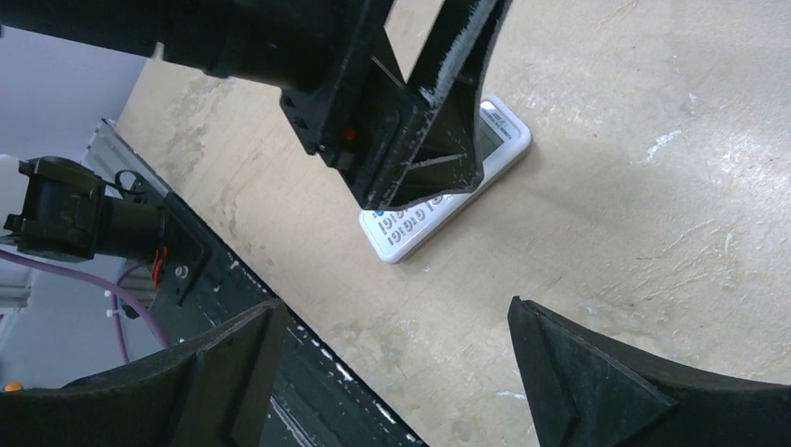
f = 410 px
For this image, determine the depth of the remote control at [399, 230]. (in cm)
Around 28.2 cm
